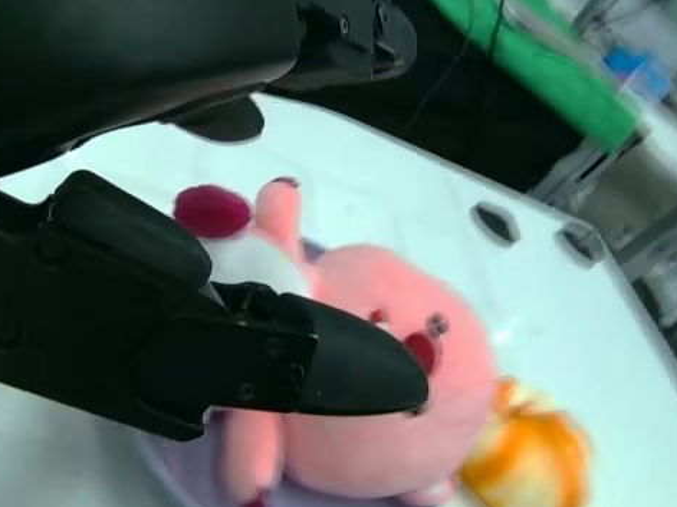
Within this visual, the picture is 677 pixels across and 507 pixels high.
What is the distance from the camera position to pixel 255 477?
0.23m

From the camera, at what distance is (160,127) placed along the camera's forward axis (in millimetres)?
426

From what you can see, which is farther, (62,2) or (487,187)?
(487,187)

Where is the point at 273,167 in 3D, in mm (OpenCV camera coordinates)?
(-54, -73, 473)

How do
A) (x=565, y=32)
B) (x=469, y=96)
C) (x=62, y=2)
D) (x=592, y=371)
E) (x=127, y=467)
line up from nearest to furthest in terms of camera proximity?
(x=62, y=2) < (x=127, y=467) < (x=592, y=371) < (x=469, y=96) < (x=565, y=32)

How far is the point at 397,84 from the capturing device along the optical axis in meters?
0.84

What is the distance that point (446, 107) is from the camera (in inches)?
34.49

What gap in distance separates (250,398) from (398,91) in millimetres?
802

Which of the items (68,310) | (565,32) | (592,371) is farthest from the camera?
(565,32)

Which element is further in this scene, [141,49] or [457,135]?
[457,135]

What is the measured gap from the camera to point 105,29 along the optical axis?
0.198 feet

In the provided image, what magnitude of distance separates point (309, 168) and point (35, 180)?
0.769 feet

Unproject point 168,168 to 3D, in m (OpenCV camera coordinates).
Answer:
(-0.122, -0.061, 0.401)

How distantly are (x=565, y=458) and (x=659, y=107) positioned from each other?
4.287 feet

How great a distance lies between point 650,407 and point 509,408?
25.0cm

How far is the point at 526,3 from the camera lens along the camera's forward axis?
1116 millimetres

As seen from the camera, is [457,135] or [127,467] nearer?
[127,467]

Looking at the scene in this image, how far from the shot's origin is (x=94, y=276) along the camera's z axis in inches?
3.23

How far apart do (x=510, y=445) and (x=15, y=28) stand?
350 millimetres

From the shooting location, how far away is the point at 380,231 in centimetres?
49.6

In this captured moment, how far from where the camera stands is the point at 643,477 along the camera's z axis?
0.47 meters

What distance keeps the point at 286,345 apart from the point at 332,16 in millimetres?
67

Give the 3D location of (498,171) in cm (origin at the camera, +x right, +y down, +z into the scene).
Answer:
(26.7, -13.9, 96.4)
